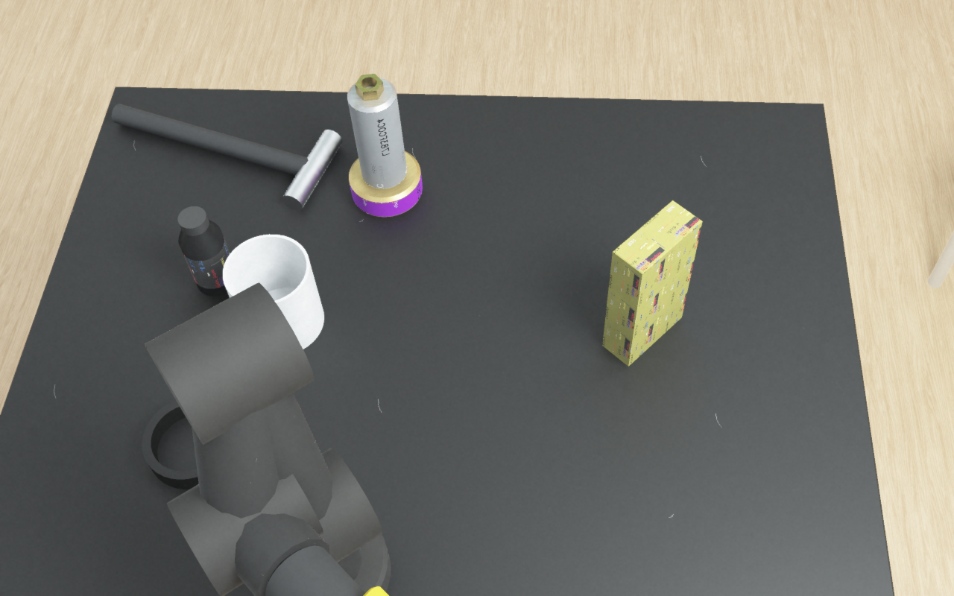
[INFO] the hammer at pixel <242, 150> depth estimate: 1.335 metres
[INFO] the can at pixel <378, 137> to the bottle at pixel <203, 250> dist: 0.224 metres
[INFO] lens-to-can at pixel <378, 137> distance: 1.199 metres
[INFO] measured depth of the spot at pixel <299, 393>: 1.168 metres
